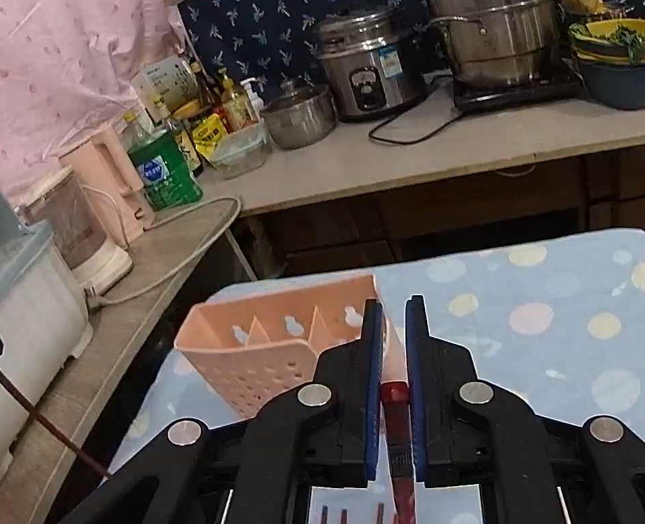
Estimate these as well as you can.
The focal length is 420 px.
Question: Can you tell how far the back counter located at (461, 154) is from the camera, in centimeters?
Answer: 68.9

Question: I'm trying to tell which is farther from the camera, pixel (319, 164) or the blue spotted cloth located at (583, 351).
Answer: pixel (319, 164)

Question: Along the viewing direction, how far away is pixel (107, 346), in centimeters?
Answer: 57.1

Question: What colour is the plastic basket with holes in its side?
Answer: Peach pink

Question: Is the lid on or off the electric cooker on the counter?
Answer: On

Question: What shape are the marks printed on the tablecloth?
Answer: They are round dots.

